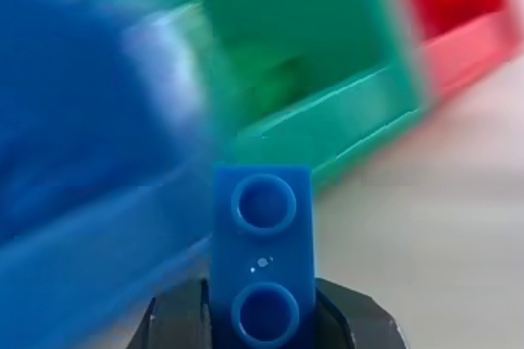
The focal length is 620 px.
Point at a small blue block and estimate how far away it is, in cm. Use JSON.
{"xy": [262, 272], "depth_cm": 9.1}
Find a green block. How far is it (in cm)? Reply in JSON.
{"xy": [299, 42], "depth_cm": 26.9}
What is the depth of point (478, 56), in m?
0.299
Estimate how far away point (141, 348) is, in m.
0.076
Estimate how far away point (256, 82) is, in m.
0.251
